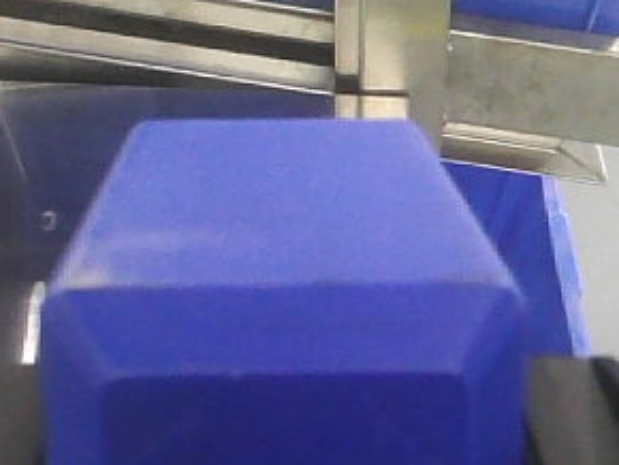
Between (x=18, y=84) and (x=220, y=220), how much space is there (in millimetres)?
541

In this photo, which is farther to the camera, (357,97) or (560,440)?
(357,97)

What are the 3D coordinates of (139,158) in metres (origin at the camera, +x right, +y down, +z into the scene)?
(-0.019, -0.008, 0.118)

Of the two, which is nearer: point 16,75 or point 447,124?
point 16,75

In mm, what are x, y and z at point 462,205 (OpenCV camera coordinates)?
(15, -3, 103)

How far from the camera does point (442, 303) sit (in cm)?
8.4

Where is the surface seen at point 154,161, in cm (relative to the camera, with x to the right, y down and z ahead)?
(-1.7, -0.8, 11.6)

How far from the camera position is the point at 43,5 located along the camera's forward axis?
634mm

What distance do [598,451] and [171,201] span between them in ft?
0.149

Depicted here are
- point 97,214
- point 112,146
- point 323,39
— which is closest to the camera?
point 97,214

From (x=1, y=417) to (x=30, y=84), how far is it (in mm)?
537

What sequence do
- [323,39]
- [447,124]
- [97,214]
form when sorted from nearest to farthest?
1. [97,214]
2. [323,39]
3. [447,124]

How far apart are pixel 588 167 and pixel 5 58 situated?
376 millimetres

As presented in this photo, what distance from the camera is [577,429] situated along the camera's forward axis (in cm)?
9.9

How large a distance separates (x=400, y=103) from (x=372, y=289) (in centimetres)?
52.8

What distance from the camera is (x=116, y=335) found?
0.081 metres

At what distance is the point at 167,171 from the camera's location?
113 mm

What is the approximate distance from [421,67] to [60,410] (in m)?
0.542

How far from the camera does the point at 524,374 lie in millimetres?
92

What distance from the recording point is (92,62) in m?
0.627

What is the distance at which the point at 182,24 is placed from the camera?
0.640 metres

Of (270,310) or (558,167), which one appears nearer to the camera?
(270,310)

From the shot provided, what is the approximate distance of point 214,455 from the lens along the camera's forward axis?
8.3 centimetres
